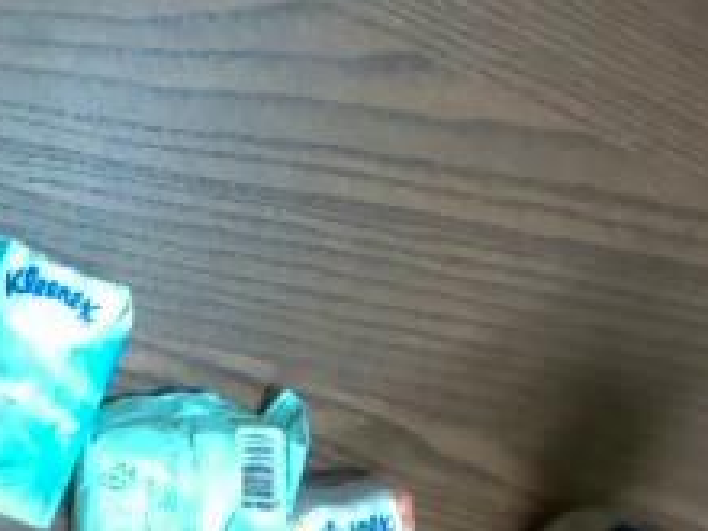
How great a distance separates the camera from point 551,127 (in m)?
0.407

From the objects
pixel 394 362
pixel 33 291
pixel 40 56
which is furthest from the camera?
pixel 394 362

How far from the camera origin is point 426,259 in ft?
1.263

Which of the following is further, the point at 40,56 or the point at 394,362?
the point at 394,362

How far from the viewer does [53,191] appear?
12.25 inches

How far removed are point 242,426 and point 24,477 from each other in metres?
0.074

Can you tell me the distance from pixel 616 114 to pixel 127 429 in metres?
0.225

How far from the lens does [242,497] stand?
0.324m

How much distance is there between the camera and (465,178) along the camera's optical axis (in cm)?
39.0

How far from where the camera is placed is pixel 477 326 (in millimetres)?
400

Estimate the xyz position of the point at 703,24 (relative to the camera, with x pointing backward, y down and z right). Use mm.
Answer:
(-440, -93, 131)

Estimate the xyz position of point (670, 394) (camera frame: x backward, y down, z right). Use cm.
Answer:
(-45.3, 5.2, 12.3)

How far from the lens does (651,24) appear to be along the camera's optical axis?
0.427 meters

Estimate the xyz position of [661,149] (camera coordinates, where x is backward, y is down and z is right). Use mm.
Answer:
(-436, -45, 115)

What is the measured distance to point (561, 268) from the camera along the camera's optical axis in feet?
1.369

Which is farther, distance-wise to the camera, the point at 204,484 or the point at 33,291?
the point at 204,484

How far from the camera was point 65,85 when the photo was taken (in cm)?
31.0

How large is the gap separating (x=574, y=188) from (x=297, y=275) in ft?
0.390

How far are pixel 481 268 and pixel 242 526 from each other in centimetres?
13.4

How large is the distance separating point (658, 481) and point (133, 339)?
9.28 inches

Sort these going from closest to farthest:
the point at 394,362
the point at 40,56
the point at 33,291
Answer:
the point at 33,291, the point at 40,56, the point at 394,362

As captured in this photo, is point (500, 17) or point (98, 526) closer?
point (98, 526)
